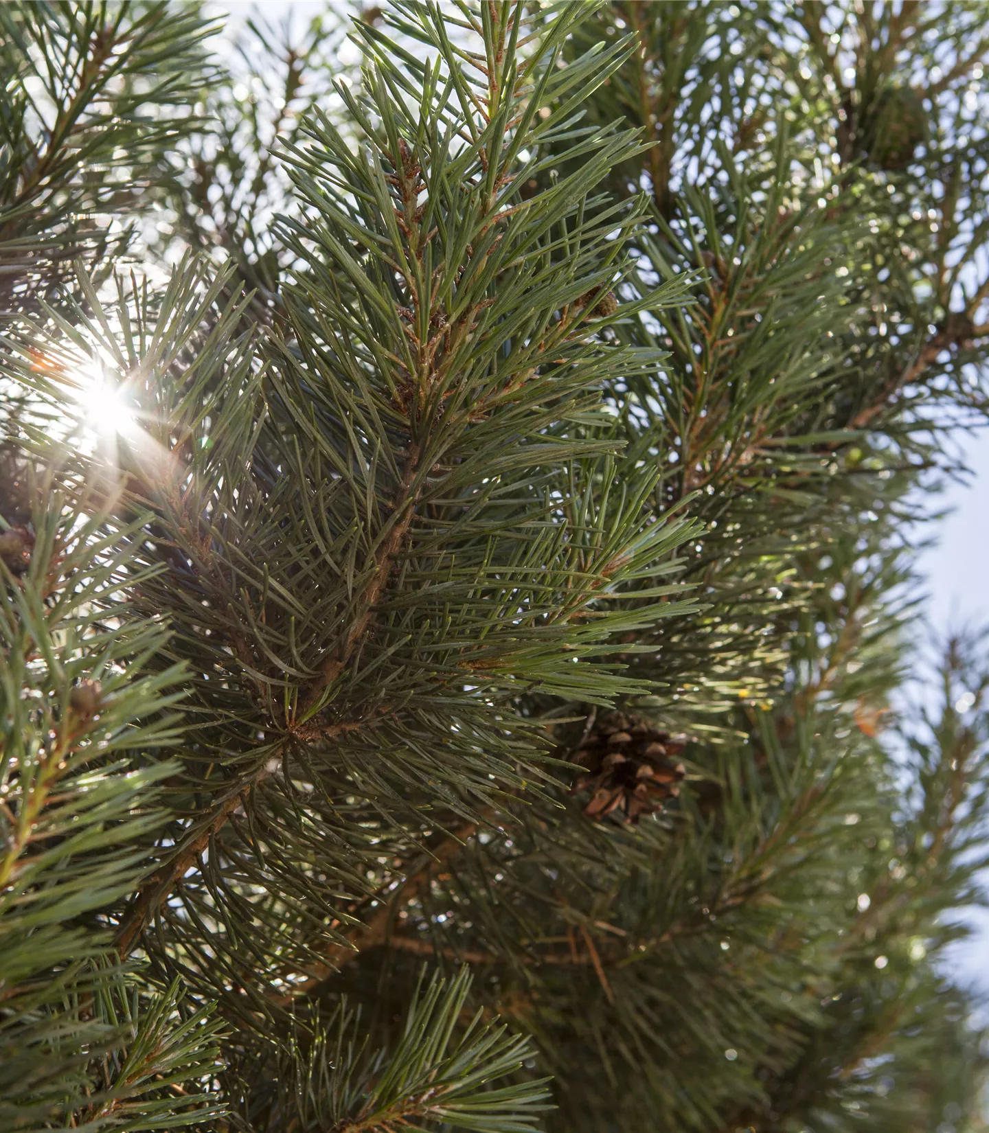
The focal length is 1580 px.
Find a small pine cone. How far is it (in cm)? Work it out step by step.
Location: (629, 767)
Edges: (584, 808), (682, 739)
Size in the image = √((682 − 584)² + (808 − 739)²) = 120 px
Actual size ≈ 4.3 cm
Depth = focal length × actual size ÷ size in the image = 1580 × 4.3 ÷ 120 = 56.6 cm
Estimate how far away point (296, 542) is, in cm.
47.2
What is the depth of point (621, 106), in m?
0.645
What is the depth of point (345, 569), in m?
0.460
